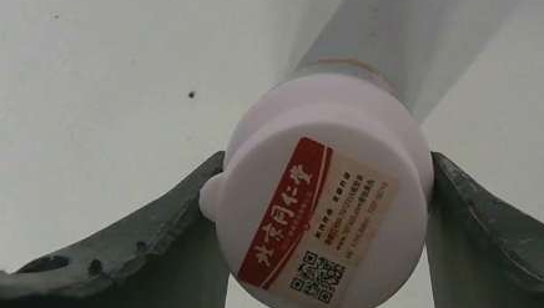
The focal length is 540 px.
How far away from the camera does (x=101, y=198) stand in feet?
0.773

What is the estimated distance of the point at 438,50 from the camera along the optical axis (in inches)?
7.41

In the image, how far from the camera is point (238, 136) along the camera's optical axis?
4.43 inches

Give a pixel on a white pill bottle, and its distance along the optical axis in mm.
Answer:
(323,201), 100 mm

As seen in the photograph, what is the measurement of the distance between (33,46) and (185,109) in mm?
68

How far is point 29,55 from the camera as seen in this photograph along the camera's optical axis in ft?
0.743

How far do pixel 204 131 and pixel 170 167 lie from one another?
0.021 m

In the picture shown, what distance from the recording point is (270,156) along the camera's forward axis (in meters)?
0.101

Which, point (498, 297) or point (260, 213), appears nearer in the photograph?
point (498, 297)

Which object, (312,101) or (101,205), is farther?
(101,205)

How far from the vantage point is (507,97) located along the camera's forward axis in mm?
187

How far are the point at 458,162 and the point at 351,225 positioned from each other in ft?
0.365

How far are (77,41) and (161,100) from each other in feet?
0.134

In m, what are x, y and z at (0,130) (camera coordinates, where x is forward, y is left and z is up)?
(0.239, 0.113, 0.011)

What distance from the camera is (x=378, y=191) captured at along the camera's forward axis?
9.9 cm

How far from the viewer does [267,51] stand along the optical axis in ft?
0.666

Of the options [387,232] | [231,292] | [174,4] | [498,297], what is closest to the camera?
[498,297]

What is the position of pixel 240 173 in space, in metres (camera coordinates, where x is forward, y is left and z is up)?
(0.102, 0.006, -0.004)
